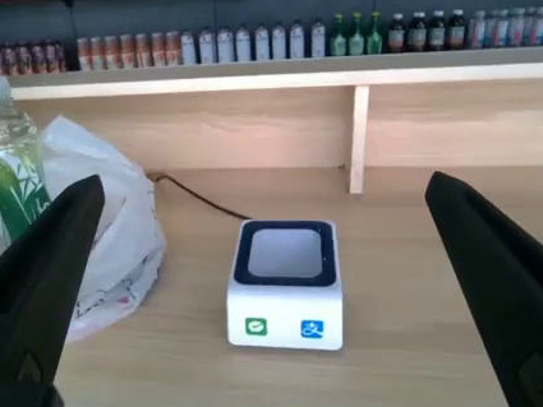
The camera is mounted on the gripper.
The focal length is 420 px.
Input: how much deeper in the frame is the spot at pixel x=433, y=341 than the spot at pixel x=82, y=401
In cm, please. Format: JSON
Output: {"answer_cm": 4.5}
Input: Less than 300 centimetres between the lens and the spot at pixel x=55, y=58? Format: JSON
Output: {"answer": true}
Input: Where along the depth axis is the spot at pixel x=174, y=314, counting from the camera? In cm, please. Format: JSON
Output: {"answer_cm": 38.0}
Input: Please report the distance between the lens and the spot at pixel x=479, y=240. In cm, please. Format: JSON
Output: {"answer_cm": 10.3}
